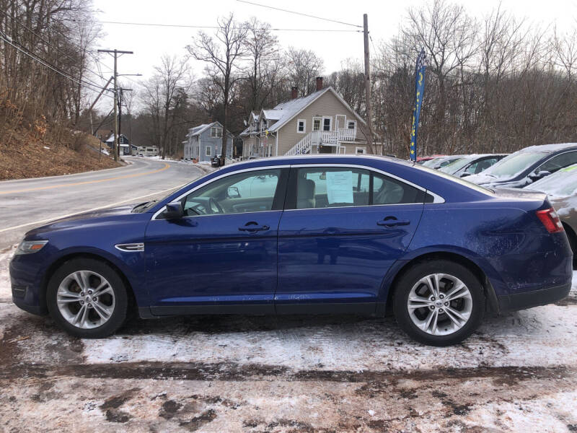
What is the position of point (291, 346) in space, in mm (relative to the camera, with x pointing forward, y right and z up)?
(3605, 21, -1068)

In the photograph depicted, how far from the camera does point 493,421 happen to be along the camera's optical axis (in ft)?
8.43

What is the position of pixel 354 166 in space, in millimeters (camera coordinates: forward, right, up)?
(3701, 556, 422)

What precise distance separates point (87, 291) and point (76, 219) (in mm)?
721

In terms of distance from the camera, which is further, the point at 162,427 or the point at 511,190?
the point at 511,190

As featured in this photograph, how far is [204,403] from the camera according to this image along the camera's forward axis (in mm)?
2779

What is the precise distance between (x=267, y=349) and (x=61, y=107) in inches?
1436

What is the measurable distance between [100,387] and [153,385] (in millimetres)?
359

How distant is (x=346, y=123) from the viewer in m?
48.5

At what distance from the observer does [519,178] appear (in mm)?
8523

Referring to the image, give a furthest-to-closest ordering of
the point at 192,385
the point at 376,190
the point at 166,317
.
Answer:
the point at 166,317
the point at 376,190
the point at 192,385

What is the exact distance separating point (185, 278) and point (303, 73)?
7487 cm

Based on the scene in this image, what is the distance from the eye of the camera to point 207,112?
75688 millimetres

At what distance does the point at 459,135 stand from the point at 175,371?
72.6 ft

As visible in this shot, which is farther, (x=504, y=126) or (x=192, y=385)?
(x=504, y=126)

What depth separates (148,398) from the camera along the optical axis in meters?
2.84

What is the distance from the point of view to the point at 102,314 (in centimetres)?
373

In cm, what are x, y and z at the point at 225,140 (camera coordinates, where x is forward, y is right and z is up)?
(5344, -768, 926)

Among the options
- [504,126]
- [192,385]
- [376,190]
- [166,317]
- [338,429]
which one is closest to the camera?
[338,429]

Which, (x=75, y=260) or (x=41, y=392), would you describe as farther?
(x=75, y=260)

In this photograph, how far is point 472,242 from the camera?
344cm

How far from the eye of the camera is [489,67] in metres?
23.2

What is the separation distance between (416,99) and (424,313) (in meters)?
9.78
